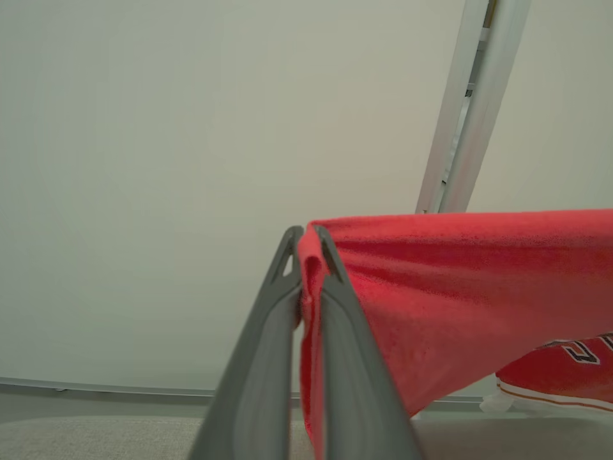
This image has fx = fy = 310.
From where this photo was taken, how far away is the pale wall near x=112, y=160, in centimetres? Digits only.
43
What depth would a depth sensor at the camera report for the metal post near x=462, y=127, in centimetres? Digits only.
42
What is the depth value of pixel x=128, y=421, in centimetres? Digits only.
32
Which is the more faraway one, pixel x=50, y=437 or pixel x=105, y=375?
pixel x=105, y=375
